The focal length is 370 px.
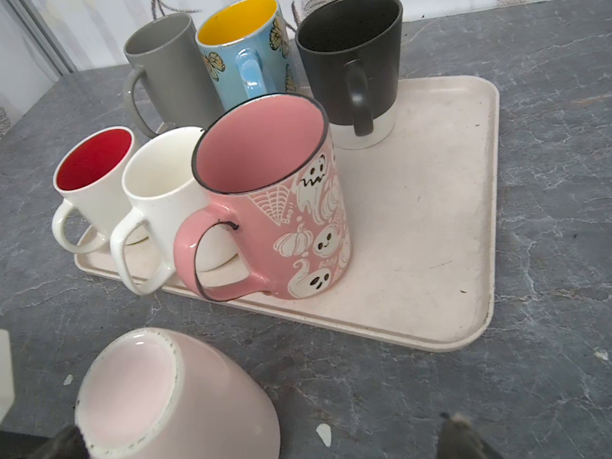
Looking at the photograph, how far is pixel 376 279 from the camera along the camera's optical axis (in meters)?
0.283

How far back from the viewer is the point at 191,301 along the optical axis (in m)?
0.310

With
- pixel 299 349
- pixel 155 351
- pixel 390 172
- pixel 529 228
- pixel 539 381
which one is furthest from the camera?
pixel 390 172

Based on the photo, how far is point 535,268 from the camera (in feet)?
0.877

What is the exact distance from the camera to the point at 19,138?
58.9 cm

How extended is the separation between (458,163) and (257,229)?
202 mm

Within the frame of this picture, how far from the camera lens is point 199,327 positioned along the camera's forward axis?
0.959 ft

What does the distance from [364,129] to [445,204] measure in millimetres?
85

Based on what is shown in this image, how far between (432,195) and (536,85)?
0.158 metres

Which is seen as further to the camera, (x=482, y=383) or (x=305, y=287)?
(x=305, y=287)

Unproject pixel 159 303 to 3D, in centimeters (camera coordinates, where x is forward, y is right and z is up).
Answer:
(31.6, -13.2, -6.3)

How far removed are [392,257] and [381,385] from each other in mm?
91

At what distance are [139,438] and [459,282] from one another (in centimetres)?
21.9

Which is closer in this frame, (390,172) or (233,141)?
(233,141)

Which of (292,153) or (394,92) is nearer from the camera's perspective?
(292,153)

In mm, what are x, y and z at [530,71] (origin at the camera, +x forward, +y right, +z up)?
(388, 212, 142)

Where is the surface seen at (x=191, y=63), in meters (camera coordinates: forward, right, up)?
(0.382, -0.123, 0.165)

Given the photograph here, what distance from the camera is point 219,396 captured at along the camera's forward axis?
0.166 meters

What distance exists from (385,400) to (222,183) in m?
0.165

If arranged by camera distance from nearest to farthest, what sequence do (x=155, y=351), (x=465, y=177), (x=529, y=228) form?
(x=155, y=351) < (x=529, y=228) < (x=465, y=177)

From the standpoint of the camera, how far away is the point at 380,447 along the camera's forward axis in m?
0.220

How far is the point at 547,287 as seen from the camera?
0.258m

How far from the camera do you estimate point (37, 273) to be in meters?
0.374
